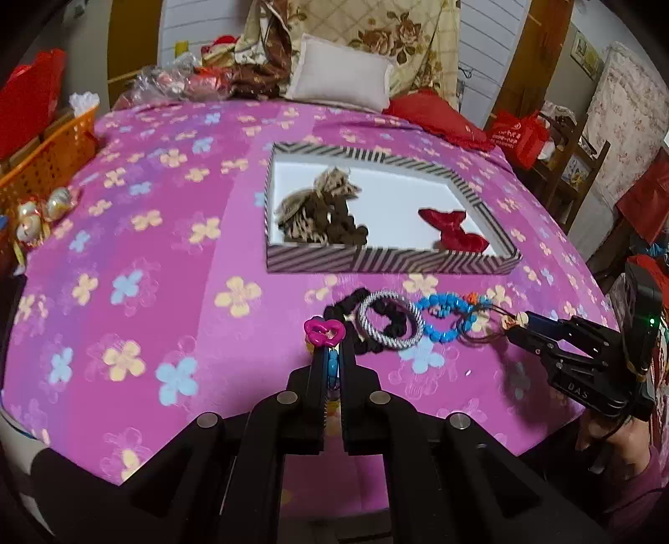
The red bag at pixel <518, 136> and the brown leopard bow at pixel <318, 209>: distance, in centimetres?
131.9 cm
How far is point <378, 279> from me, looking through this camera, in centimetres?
25.5 cm
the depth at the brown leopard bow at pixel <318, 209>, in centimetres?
25.4 cm
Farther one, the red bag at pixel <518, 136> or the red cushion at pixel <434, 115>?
the red bag
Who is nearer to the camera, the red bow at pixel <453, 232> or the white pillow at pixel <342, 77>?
the red bow
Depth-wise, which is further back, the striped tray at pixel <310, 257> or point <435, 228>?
point <435, 228>
